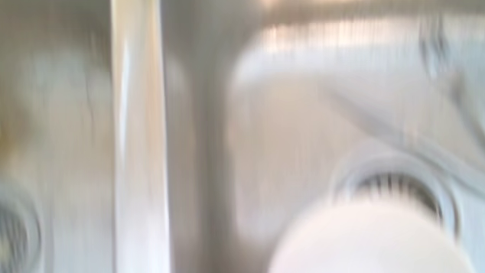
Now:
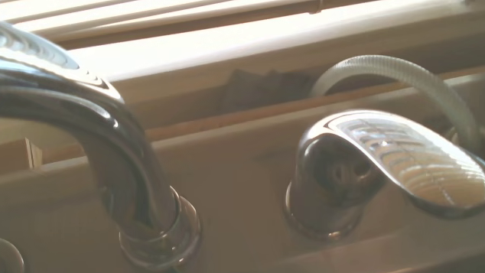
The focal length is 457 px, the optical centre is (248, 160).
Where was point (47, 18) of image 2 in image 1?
out of view
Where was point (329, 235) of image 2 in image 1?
out of view
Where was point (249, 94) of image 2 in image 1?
out of view
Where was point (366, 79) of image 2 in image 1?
out of view
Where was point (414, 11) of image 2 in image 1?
out of view
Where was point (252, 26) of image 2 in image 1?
out of view
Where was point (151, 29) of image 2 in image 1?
out of view
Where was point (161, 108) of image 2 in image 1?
out of view
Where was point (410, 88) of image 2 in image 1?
out of view
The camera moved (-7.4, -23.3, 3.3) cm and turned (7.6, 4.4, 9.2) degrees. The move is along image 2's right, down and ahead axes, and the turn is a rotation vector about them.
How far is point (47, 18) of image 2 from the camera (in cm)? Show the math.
Same point in image 1: out of view, so can't triangulate
Estimated depth: about 35.1 cm
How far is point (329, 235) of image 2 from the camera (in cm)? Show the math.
Same point in image 1: out of view, so can't triangulate
Estimated depth: about 28.3 cm
